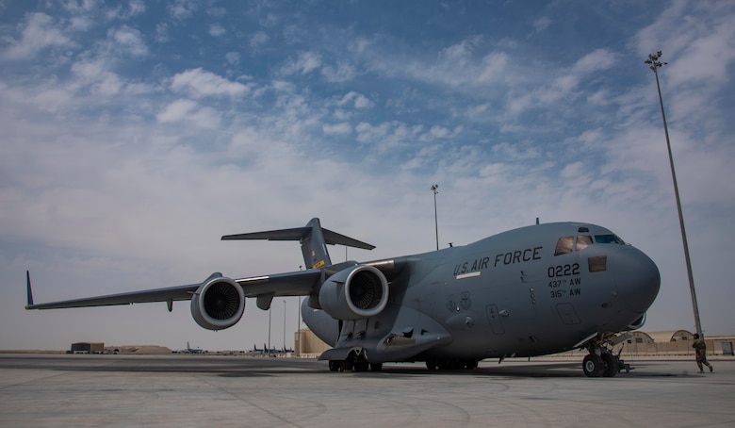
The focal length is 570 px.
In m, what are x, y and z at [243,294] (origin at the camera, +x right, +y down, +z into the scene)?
(-3.59, 2.33, 16.47)

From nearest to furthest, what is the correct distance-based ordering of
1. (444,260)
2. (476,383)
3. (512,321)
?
(476,383), (512,321), (444,260)

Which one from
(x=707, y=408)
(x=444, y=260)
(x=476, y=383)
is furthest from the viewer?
(x=444, y=260)

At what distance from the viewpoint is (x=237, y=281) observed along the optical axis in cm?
1762

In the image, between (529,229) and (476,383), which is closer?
(476,383)

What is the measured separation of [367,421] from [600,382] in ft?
22.7

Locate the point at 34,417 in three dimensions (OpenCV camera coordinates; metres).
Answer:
(-3.37, 2.05, 5.75)

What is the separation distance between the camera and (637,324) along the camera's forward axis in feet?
46.8

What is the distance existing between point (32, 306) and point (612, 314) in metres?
20.8

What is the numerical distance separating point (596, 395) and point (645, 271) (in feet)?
16.6

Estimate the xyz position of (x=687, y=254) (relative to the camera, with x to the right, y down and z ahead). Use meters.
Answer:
(10.80, 1.35, 19.20)

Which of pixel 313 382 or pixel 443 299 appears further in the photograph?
pixel 443 299

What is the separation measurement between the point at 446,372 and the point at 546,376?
13.3ft

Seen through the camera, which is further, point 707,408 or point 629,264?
point 629,264

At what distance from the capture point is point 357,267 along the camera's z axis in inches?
668

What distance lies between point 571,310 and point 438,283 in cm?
464

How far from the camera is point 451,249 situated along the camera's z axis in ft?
57.7

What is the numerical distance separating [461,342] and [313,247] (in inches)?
347

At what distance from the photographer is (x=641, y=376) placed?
12648 millimetres

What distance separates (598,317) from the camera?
12383 millimetres

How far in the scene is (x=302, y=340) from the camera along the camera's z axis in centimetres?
6406

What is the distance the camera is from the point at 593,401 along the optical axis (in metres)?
7.06

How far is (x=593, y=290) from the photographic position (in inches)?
488
